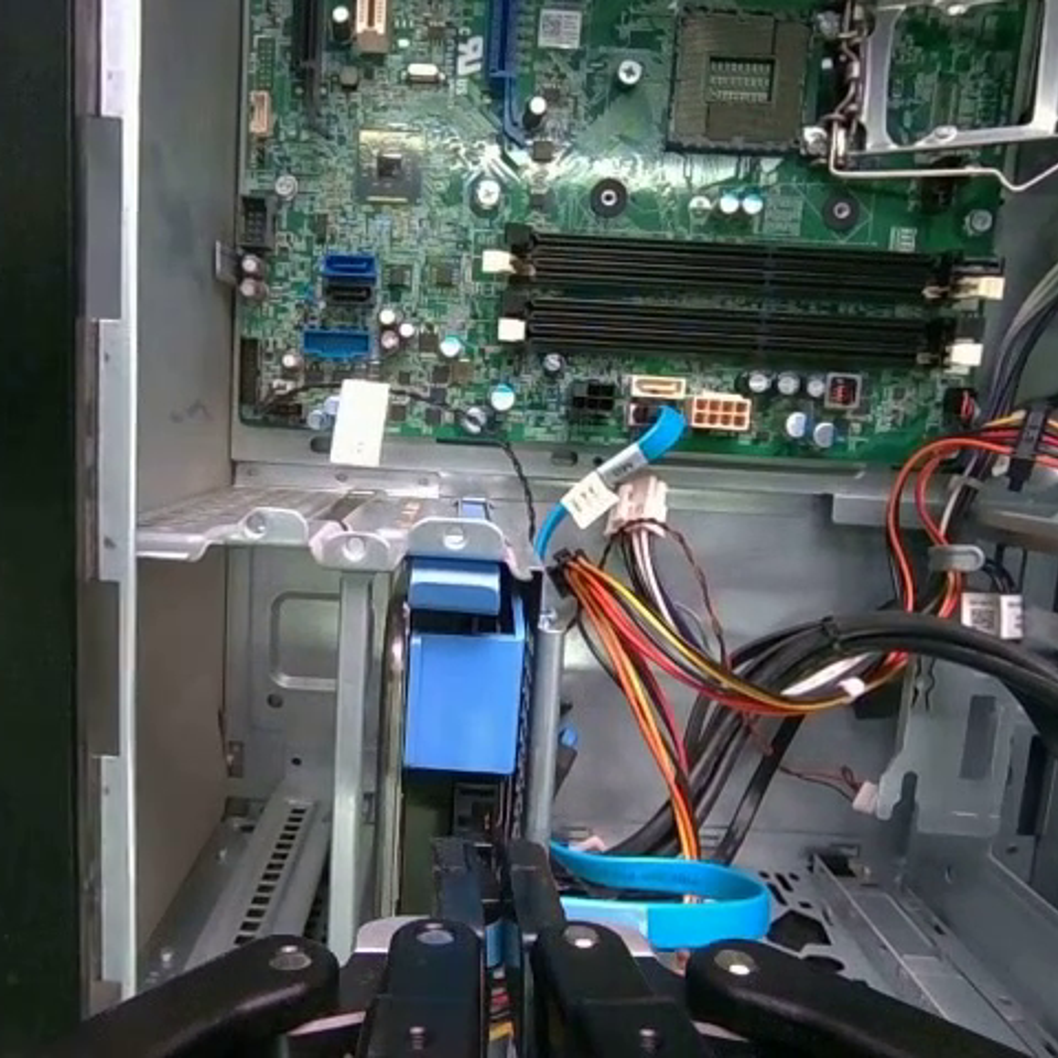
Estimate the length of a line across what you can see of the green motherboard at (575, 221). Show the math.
True size ≈ 24.0 cm
Opposite edges: (241, 209), (992, 237)
Size in the image = √((992 − 241)² + (237 − 209)²) = 752 px
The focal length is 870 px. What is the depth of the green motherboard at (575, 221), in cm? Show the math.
Distance from the camera = focal length × true size / size in the image = 870 × 24.0 / 752 = 27.8 cm
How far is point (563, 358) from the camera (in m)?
0.285
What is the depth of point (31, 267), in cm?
13.7
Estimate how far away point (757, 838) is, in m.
0.324
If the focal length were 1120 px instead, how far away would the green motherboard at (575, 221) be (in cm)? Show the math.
Distance from the camera = focal length × true size / size in the image = 1120 × 24.0 / 752 = 35.7 cm
